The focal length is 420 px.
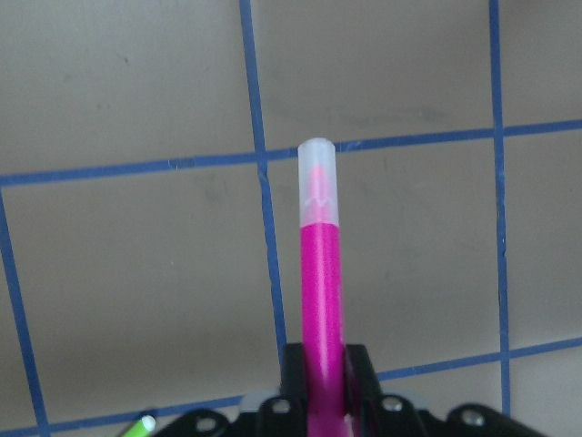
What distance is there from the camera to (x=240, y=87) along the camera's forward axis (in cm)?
39.2

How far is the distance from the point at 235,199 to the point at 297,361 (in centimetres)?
27.7

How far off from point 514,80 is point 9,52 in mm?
471

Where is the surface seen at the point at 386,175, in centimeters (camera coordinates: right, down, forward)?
(9.2, -4.3, 41.9)

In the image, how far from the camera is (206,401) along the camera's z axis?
42.9cm

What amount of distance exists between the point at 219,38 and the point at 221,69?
0.089 feet

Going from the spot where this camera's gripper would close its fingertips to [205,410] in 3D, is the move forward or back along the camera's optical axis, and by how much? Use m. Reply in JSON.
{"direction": "back", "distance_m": 0.051}

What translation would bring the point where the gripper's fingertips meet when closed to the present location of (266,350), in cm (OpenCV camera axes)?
(-3.8, 7.5, 26.9)

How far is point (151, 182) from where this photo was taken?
1.292 ft

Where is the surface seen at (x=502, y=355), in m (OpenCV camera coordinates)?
(0.229, 0.150, 0.462)

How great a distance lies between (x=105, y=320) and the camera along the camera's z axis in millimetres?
406

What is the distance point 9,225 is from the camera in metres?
0.384

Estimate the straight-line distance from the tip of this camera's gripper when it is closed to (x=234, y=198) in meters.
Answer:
0.265

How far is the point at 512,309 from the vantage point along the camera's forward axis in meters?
0.456

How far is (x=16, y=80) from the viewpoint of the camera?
0.369 m

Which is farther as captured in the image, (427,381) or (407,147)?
(427,381)

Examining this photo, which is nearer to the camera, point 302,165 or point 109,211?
point 302,165

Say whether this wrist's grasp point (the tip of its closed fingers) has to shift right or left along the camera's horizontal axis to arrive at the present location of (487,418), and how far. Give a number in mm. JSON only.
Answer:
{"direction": "right", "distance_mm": 36}

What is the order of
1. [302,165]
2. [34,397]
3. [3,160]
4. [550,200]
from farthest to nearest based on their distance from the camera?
[550,200], [34,397], [3,160], [302,165]

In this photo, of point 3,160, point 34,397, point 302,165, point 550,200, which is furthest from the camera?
point 550,200

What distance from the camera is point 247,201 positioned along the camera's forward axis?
1.334ft

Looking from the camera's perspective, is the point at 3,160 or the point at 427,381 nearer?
the point at 3,160

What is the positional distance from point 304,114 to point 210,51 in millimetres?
102

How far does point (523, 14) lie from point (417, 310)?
31.4 cm

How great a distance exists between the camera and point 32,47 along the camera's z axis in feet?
1.203

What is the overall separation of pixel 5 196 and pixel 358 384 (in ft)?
1.260

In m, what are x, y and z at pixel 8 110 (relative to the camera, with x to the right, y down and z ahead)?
(-0.251, -0.095, 0.371)
